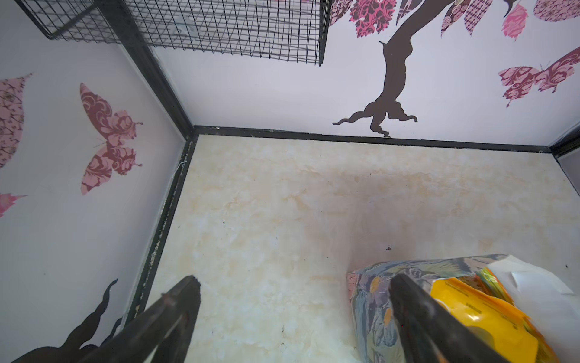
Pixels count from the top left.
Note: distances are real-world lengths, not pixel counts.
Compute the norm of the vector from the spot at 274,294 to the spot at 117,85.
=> In the real scene, the spot at 274,294 and the spot at 117,85 are separated by 51.5 cm, point to point.
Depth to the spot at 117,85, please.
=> The spot at 117,85 lies at roughly 40.6 cm from the camera.
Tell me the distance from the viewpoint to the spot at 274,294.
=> From the look of it, the spot at 274,294 is 43.7 cm from the camera.
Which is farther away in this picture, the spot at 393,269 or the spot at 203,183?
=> When the spot at 393,269 and the spot at 203,183 are compared by camera distance, the farther is the spot at 203,183.
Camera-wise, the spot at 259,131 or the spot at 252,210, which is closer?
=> Looking at the spot at 259,131 and the spot at 252,210, the camera sits closer to the spot at 252,210.
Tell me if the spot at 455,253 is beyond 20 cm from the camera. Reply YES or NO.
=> YES
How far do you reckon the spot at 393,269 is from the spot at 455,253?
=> The distance separating the spot at 393,269 and the spot at 455,253 is roughly 31.2 cm.
